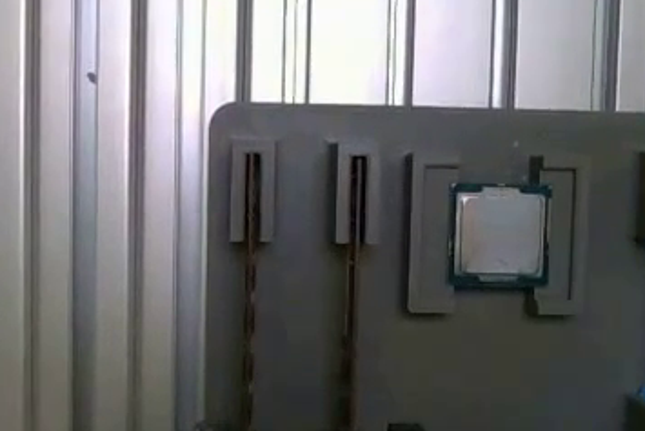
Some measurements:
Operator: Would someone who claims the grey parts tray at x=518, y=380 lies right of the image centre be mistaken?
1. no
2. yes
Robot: 1
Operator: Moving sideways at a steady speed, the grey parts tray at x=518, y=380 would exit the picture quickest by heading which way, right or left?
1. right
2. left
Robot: 1
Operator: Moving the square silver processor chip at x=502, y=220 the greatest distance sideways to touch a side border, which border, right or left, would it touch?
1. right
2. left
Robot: 2
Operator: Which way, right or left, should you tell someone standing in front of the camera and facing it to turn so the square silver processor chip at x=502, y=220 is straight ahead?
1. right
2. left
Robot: 2
